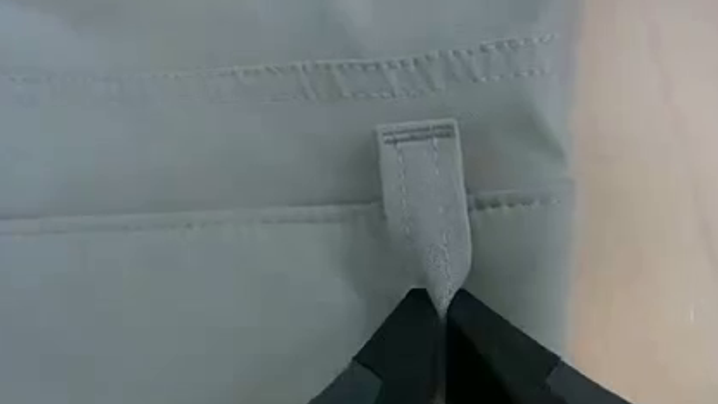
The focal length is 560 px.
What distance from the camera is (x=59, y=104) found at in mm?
142

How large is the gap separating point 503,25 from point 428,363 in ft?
0.291

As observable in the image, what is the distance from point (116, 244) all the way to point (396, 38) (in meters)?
0.084

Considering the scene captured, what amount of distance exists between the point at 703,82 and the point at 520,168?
0.055 meters

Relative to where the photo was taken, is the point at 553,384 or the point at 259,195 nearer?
the point at 553,384

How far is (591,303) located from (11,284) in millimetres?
145

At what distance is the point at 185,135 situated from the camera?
0.453ft

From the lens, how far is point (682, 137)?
13.7cm

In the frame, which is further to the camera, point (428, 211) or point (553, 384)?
point (428, 211)

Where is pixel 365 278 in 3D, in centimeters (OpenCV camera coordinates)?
(0.2, 1.8, 13.1)

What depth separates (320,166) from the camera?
134 millimetres

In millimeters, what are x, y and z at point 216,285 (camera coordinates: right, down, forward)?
(-34, 20, 136)

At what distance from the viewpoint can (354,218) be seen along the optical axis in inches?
5.22

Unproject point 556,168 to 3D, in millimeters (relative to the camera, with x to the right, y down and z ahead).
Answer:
(46, -8, 129)

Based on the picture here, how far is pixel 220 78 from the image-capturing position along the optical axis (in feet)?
0.451

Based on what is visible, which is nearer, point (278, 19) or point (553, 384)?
point (553, 384)

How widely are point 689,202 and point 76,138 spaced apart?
0.503ft

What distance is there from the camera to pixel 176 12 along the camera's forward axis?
140 mm

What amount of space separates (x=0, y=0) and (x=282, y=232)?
89 mm

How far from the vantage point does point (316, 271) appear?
5.26 inches

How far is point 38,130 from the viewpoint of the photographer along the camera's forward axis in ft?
0.465
